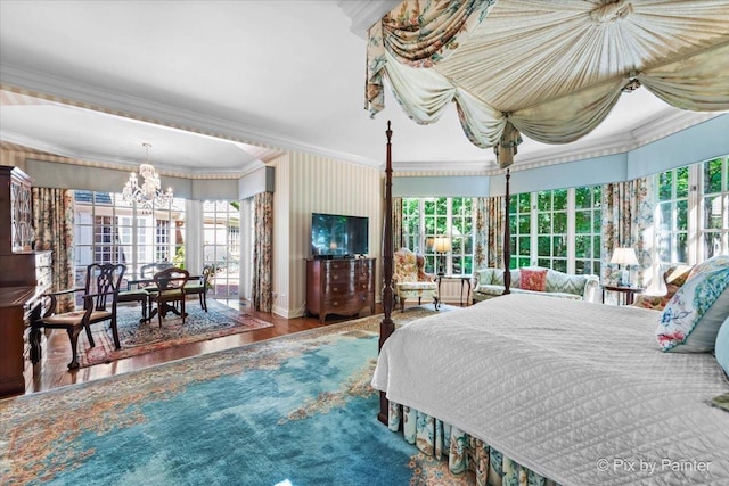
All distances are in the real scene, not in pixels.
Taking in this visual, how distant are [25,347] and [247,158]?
4059 mm

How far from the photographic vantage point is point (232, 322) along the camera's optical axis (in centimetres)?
446

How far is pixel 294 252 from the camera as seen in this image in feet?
15.9

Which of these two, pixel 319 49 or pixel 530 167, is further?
pixel 530 167

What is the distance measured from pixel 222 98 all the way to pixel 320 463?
3421mm

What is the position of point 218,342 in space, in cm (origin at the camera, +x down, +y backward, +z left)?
(116, -365, 171)

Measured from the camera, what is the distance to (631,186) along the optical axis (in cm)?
421

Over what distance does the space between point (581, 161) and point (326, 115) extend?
391 centimetres

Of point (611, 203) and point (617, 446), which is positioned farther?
point (611, 203)

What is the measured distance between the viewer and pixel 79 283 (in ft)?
18.0

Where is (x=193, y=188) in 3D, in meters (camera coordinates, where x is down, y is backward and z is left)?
(-1.13, -6.46, 3.55)

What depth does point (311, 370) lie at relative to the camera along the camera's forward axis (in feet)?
9.23

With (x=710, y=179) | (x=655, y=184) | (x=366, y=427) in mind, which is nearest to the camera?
(x=366, y=427)

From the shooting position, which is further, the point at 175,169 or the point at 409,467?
the point at 175,169

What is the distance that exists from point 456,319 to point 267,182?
163 inches

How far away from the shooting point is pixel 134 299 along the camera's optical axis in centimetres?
432

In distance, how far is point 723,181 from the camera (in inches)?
126

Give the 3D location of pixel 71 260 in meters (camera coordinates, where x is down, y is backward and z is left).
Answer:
(0.28, -5.05, 4.74)

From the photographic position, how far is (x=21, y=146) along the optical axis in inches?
178

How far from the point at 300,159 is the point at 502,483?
4.56 meters

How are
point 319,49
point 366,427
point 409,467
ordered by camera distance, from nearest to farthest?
1. point 409,467
2. point 366,427
3. point 319,49

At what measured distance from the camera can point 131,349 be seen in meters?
3.36

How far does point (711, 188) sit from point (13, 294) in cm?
702
